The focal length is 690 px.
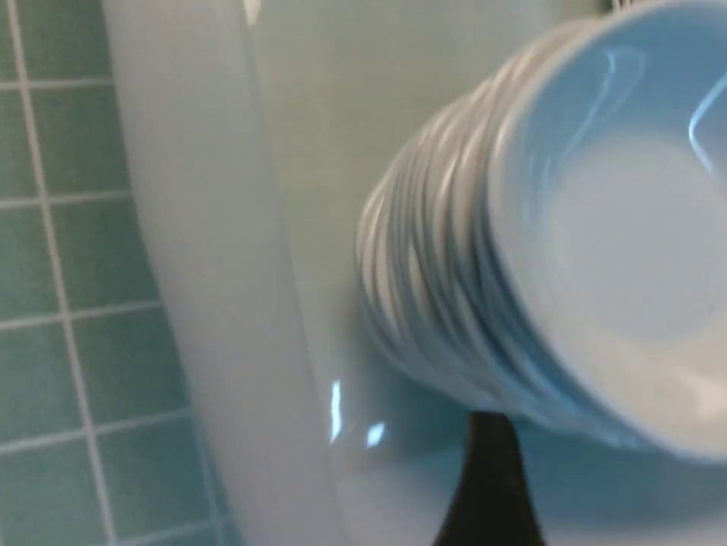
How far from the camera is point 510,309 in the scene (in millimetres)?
175

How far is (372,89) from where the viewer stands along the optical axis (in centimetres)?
31.9

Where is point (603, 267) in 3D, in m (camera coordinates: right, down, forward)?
(0.070, -0.002, 0.196)

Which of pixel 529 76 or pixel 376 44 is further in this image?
pixel 376 44

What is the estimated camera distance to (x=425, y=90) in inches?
12.81

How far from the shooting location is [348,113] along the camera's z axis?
314mm

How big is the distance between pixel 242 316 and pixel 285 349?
1.2 centimetres

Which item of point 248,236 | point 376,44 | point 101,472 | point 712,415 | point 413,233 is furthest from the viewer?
point 376,44

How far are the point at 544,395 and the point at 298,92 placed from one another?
18.8 cm

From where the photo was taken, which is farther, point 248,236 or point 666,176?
point 666,176

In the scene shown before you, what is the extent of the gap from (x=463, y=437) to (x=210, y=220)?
196 millimetres

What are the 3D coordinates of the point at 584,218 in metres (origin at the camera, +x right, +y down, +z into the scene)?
(0.064, -0.016, 0.197)

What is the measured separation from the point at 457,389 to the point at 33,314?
16.6cm

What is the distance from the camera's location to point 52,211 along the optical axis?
0.922 feet

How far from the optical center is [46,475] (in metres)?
0.270

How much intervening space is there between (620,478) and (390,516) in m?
0.087

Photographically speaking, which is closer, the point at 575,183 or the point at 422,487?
the point at 575,183

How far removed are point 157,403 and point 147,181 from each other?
15.7cm

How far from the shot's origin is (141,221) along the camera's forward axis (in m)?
0.151

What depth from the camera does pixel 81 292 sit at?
11.06 inches

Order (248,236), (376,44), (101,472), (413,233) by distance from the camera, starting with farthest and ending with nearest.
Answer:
(376,44) → (101,472) → (413,233) → (248,236)

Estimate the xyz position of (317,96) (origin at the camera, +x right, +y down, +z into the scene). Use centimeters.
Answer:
(-2.0, -7.9, 31.1)

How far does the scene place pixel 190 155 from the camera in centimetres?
15.0
